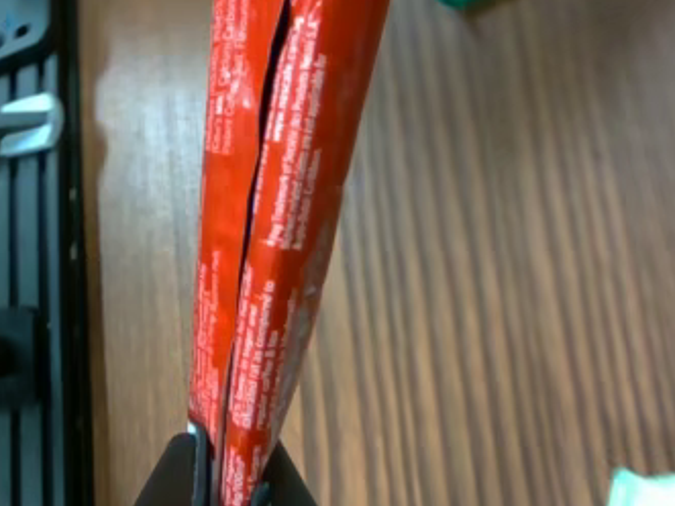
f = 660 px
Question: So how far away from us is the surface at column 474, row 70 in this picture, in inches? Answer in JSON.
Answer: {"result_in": 9.9}

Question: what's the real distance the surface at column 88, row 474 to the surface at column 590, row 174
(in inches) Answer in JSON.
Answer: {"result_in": 9.3}

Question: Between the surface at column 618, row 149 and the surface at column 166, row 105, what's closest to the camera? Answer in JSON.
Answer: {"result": "surface at column 618, row 149"}

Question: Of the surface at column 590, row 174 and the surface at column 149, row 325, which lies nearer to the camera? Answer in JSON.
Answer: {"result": "surface at column 590, row 174"}

